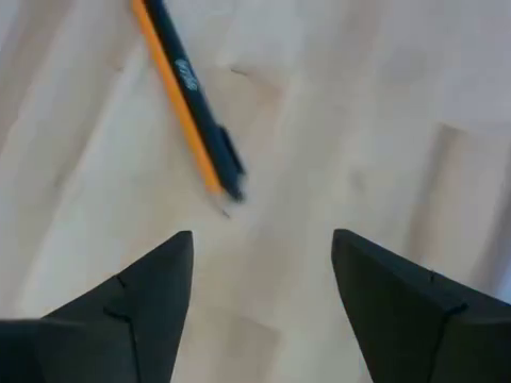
What offset, measured in the gripper's frame, separates the fingertips from the pencil located at (x=193, y=132) (mm)? Tell me briefly.
Answer: Travel 35 mm left, 21 mm up and 87 mm forward.
